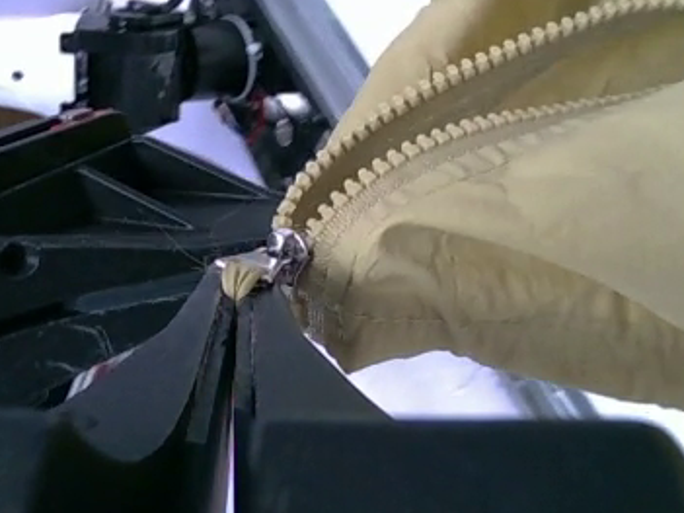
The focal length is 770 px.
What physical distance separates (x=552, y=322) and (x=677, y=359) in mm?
45

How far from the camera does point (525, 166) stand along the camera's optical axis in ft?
0.598

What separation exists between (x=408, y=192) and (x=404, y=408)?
367 millimetres

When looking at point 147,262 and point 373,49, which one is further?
point 373,49

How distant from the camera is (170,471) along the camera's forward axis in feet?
0.160

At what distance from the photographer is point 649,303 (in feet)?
0.661

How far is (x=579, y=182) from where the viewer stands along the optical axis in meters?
0.187

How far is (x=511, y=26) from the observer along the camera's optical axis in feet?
0.867

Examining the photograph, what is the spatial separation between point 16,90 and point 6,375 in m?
0.353

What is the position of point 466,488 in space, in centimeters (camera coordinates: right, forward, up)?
(0.5, 3.3, -1.0)

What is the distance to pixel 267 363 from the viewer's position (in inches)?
3.60

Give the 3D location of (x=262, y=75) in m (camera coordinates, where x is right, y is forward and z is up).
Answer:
(-0.061, 0.569, 0.138)

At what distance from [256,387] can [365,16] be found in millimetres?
430

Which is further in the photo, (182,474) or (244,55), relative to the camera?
(244,55)

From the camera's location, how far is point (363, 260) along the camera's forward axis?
16.1 centimetres

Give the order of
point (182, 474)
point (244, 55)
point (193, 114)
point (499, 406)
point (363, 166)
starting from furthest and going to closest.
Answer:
point (193, 114)
point (244, 55)
point (499, 406)
point (363, 166)
point (182, 474)

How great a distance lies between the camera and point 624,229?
190mm

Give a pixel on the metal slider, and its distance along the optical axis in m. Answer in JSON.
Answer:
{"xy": [289, 254], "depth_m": 0.150}
